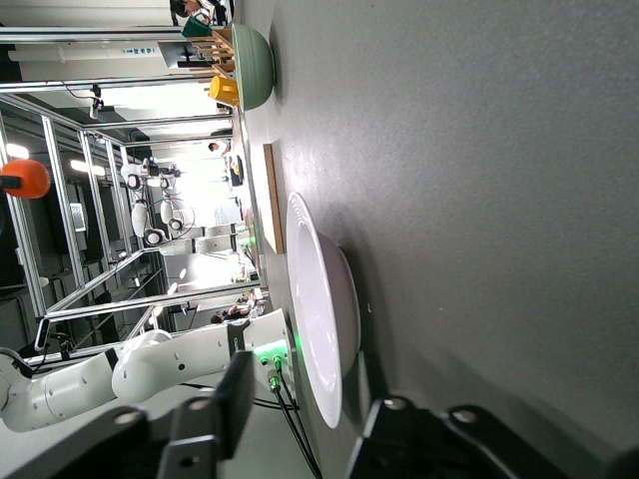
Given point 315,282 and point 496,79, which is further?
point 315,282

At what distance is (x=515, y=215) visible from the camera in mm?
130

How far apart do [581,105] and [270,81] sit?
567mm

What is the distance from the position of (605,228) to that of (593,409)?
5.3 cm

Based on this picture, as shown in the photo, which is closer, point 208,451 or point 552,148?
point 208,451

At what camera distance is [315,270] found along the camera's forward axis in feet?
1.38

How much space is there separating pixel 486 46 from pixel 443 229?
0.250 feet

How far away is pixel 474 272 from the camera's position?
158 mm

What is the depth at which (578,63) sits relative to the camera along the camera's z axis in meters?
0.10

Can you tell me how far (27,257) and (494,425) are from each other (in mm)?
2573

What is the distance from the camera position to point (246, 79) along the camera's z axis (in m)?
0.57

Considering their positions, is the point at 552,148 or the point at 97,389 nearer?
the point at 552,148

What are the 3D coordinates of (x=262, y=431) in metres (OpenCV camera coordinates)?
(-0.139, 0.437, 0.881)

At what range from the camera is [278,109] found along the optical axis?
626 millimetres

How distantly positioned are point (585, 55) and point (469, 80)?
0.162 ft

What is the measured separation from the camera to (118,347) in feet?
2.95

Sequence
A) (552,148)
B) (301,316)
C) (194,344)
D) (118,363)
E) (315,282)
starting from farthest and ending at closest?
1. (194,344)
2. (118,363)
3. (301,316)
4. (315,282)
5. (552,148)

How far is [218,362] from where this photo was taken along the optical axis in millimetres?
877

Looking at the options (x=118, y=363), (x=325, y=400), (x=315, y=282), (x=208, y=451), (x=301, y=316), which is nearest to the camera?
(x=208, y=451)

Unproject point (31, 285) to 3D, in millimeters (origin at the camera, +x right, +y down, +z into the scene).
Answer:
(-1570, 242, 2063)

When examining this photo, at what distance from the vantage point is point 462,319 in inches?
6.73

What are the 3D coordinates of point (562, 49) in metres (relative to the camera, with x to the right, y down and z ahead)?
(0.065, -0.052, 0.104)

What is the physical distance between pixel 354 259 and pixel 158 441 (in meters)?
0.23
